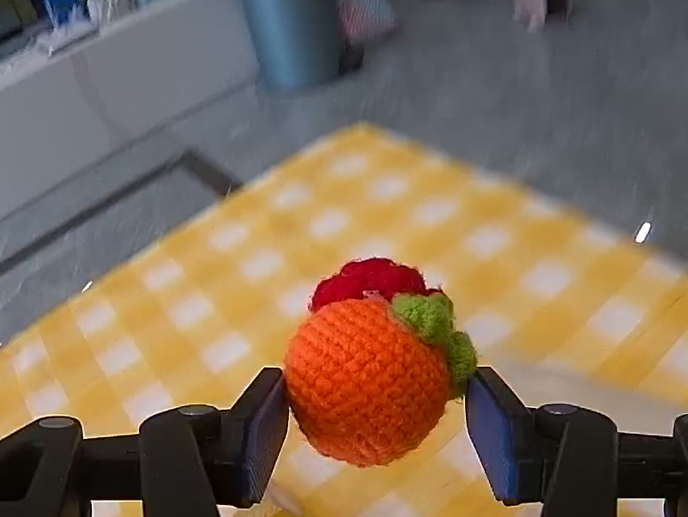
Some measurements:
5.7 centimetres of clearance, enough for the orange knitted ball located at column 369, row 387?
Yes
Can you tell me which is farther away, the yellow-and-white checked cloth located at column 178, row 325 or the orange knitted ball located at column 369, row 387?
yellow-and-white checked cloth
